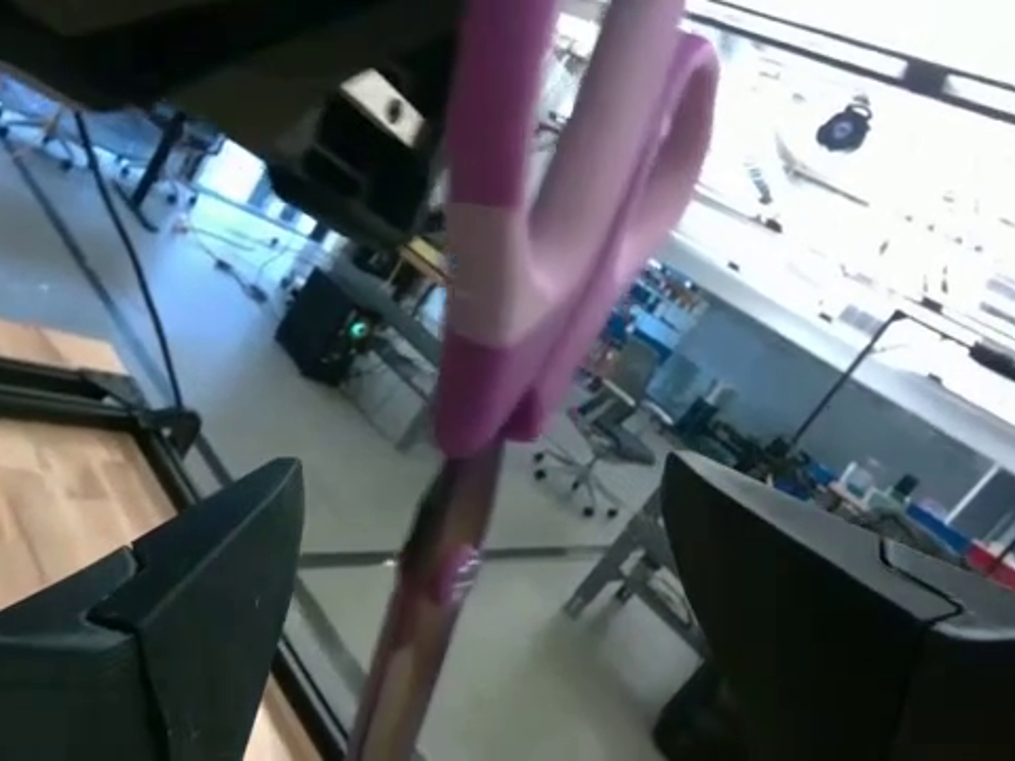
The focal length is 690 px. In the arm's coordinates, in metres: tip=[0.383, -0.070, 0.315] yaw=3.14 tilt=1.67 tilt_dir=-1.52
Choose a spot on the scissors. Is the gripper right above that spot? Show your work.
Scissors: pixel (552, 250)
Spot straight below the gripper: (501, 492)
Error right in the image ≈ -0.015 m, after correcting for the viewing angle (in raw pixels, the point is right of the landing spot)
Error up in the image ≈ -0.012 m, after correcting for the viewing angle (in raw pixels, the point is above the landing spot)
Image right, in the arm's axes = (cos(yaw), sin(yaw)) = (cos(3.14), sin(3.14)) = (-1.000, 0.002)
Image up, in the arm's axes = (-sin(yaw), cos(yaw)) = (-0.002, -1.000)
Move = error right * image right + error up * image up = -0.015 * (-1.000, 0.002) + (-0.012) * (-0.002, -1.000) = (0.015, 0.012) m
New position = tip + move = (0.383, -0.070) + (0.015, 0.012) = (0.398, -0.058) m
Length of the move = sqrt(0.015^2 + 0.012^2) = 0.019 m
Lined up (within 0.02 m)? 0.019 < 0.02, so yes
